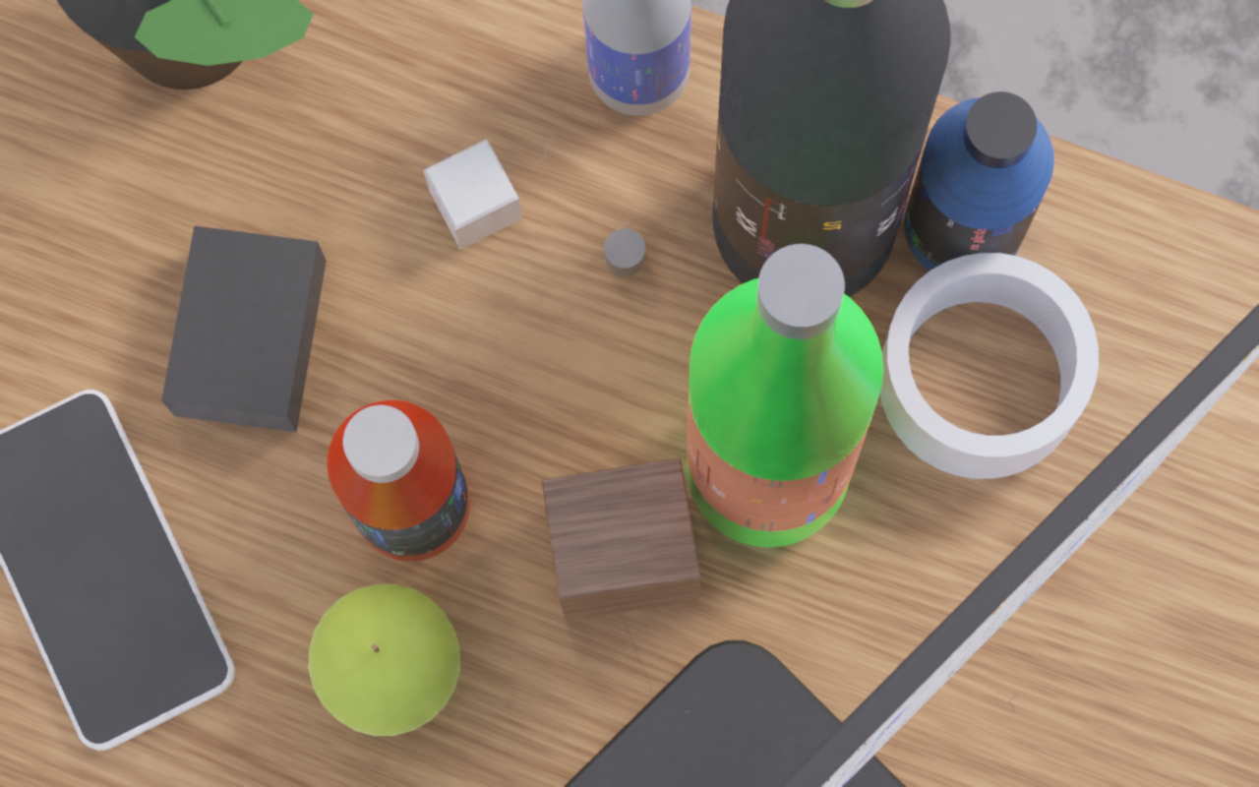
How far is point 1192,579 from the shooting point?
1143mm

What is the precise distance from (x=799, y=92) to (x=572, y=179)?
0.272 m

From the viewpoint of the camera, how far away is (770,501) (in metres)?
1.045

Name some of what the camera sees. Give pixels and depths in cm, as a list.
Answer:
- cap [625,252]: 116.9 cm

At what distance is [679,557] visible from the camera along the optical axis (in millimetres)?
1083

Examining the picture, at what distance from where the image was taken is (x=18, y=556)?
45.10 inches

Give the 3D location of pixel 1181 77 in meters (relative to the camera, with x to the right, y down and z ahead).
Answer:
(0.472, -0.270, 2.126)

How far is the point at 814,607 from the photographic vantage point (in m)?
1.143

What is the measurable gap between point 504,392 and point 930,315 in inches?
8.03

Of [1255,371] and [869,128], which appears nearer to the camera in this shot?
[869,128]

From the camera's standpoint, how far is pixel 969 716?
3.706ft

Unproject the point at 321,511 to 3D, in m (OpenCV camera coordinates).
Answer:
(-0.143, 0.055, 1.157)

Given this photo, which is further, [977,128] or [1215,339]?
[1215,339]

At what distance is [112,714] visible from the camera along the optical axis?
1.127m

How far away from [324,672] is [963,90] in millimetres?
1184

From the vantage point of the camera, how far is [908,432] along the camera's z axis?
1.139 meters

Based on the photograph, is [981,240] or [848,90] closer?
[848,90]

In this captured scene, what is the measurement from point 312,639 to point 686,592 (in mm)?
168
